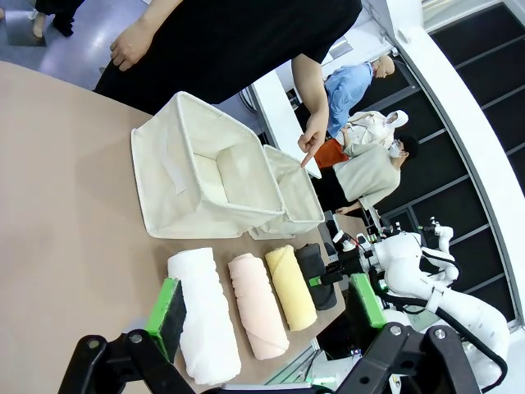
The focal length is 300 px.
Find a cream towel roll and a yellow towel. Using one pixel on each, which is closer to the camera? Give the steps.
Cream towel roll: pixel (259, 312), depth ≈ 54.3 cm
Yellow towel: pixel (285, 271), depth ≈ 71.2 cm
Compare the depths: 54.3 < 71.2
Answer: cream towel roll
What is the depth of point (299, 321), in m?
0.676
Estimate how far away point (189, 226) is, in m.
0.486
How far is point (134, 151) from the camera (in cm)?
49.8
